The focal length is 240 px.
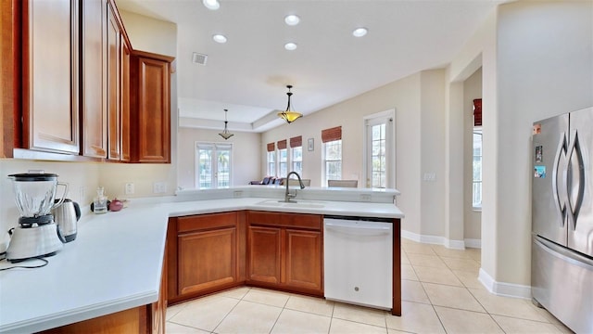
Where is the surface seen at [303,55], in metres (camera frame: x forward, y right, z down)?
(3.24, 0.09, -1.48)

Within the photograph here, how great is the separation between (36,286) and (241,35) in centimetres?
272

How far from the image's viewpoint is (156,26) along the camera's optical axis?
2498mm

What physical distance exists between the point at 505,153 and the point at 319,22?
87.8 inches

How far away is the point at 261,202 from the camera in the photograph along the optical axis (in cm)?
262

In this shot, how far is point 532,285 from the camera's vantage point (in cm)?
220

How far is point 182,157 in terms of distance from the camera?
26.5ft

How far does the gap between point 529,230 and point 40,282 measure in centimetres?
335

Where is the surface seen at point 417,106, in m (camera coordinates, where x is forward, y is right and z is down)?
(3.90, 1.93, -0.97)

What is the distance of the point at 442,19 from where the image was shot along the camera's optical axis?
8.21 feet

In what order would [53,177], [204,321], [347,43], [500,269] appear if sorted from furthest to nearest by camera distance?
[347,43] → [500,269] → [204,321] → [53,177]

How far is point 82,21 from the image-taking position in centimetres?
104

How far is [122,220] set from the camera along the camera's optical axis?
5.87 feet

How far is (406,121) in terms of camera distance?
13.4 feet

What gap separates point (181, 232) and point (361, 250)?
1.55 metres

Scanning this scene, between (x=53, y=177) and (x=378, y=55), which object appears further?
(x=378, y=55)

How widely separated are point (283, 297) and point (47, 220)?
1.84 m

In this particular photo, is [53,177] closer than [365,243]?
Yes

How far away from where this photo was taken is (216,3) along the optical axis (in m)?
2.21

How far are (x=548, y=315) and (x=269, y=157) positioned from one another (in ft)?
26.3

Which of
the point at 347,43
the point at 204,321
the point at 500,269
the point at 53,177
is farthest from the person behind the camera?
the point at 347,43

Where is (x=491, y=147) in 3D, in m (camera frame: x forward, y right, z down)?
(2.43, 1.95, -0.20)

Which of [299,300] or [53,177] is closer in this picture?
[53,177]
